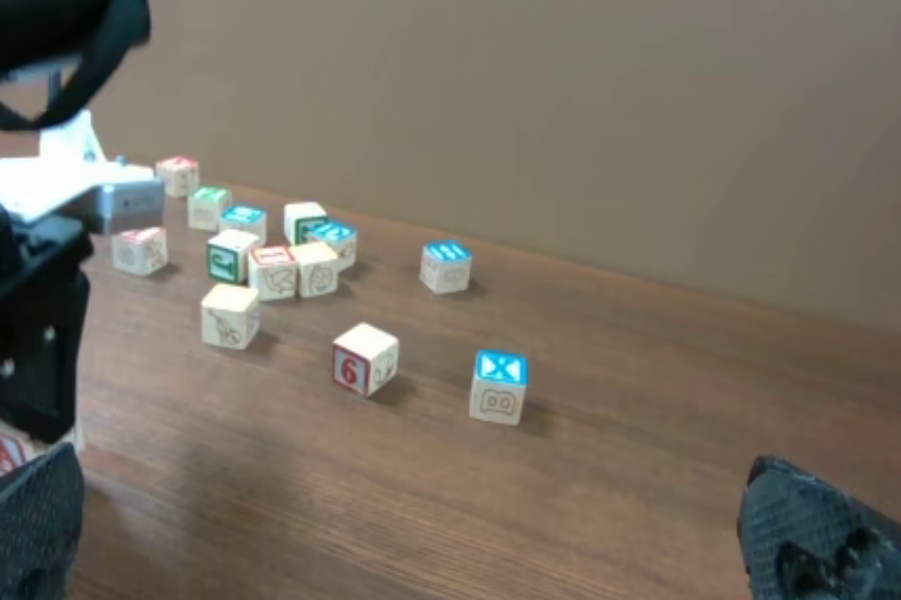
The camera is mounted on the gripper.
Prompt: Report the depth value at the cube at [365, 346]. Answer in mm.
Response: 413

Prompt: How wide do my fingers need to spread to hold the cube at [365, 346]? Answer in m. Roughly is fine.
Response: 0.04

